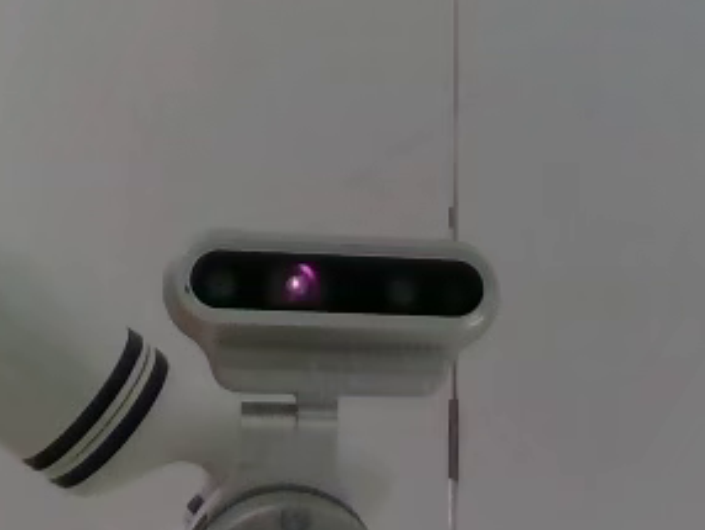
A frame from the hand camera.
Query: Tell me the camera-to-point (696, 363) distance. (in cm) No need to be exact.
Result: 78
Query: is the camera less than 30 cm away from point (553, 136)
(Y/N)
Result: N
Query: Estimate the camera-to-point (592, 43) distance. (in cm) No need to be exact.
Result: 78
